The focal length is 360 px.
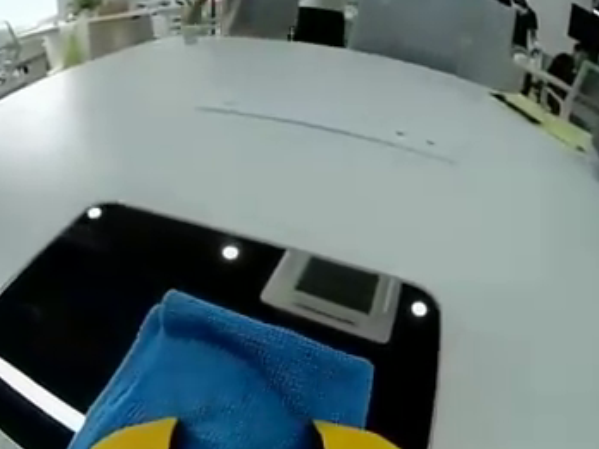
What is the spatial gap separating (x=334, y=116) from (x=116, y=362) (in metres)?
0.355

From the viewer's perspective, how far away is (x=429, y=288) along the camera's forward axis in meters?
0.203

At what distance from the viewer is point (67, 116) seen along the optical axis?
38.5 cm

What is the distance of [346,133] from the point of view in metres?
0.375

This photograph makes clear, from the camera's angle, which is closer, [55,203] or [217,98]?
[55,203]

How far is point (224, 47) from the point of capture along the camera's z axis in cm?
76.5

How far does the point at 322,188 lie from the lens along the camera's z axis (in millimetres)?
275

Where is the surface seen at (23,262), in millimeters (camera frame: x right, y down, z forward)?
(-171, 20, 177)

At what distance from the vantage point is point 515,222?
11.00 inches

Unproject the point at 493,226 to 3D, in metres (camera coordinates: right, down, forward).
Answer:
(0.161, -0.003, 0.269)

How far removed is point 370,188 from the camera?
0.935ft

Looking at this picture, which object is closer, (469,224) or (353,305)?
(353,305)

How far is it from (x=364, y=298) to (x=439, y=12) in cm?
97.0

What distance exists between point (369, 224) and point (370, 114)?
0.240 m

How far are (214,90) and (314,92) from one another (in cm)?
13.8

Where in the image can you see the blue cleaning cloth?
(234, 444)

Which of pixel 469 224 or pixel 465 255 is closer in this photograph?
pixel 465 255

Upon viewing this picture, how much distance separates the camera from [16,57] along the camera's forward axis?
2575mm
